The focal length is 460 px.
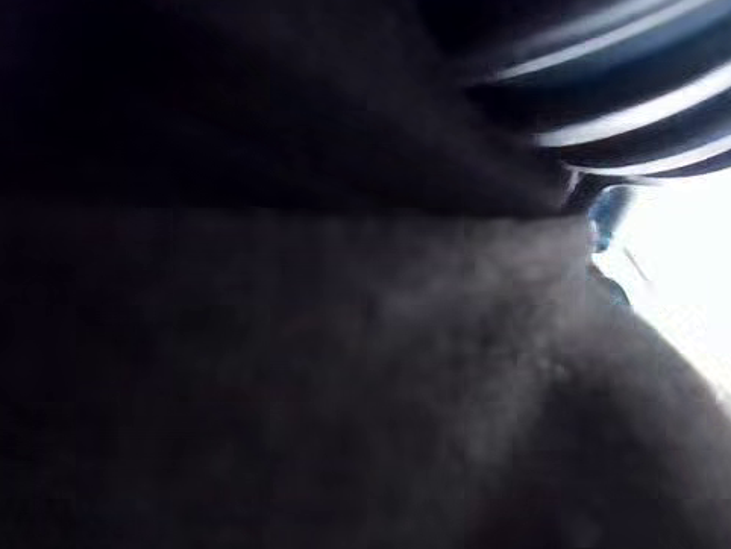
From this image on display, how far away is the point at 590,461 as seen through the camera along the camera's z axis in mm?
63

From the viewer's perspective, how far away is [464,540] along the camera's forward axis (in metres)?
0.058

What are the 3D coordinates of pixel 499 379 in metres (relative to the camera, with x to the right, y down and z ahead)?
(0.020, 0.016, 0.067)

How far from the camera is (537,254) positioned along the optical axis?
0.070 m

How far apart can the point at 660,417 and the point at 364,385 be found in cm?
4.6

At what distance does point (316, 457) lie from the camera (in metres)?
0.061

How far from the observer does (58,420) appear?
5.7cm

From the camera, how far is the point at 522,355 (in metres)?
0.067

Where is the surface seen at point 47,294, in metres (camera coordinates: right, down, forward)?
(-0.024, 0.002, 0.035)

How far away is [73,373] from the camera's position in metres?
0.058

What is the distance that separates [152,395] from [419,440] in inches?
1.41

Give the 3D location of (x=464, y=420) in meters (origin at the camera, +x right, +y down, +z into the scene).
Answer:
(0.014, 0.021, 0.065)

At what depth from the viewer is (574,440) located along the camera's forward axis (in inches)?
2.53

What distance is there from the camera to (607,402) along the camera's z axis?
6.8 cm

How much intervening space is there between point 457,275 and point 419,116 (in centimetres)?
2.1

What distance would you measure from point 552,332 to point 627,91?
3.7 centimetres

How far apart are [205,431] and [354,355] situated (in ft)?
0.073

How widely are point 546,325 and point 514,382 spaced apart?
11 mm
